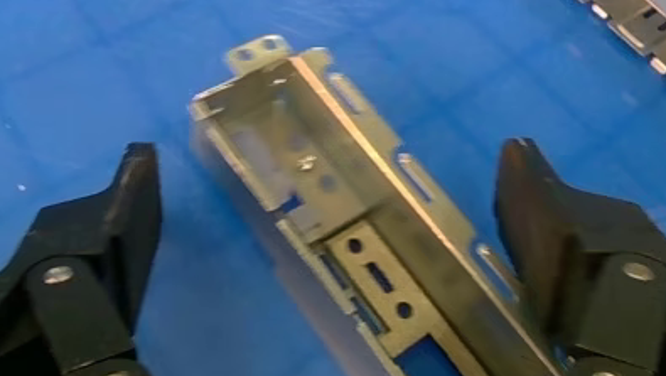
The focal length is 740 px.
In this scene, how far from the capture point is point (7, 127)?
0.570ft

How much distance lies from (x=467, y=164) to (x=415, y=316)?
0.049 meters

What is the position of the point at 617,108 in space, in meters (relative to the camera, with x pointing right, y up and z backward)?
(0.080, 0.023, -0.213)

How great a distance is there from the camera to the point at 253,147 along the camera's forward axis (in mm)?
176

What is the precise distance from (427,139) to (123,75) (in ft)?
0.267

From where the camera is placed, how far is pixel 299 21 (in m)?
0.208

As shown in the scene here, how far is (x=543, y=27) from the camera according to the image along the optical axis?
0.732 feet

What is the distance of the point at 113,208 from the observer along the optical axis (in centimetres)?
13.0

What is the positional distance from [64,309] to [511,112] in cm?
13.9

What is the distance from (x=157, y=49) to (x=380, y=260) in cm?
8.3

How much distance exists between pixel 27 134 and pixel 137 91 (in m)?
0.029

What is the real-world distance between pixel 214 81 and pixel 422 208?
6.8cm

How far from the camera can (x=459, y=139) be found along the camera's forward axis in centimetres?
19.8

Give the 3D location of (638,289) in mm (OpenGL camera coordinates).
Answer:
(45, -15, -113)

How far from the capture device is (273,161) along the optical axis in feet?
0.574

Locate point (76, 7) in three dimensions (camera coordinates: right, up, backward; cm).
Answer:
(-7.1, 5.0, -19.5)

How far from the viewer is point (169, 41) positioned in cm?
19.5

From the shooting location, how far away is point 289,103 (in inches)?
7.03
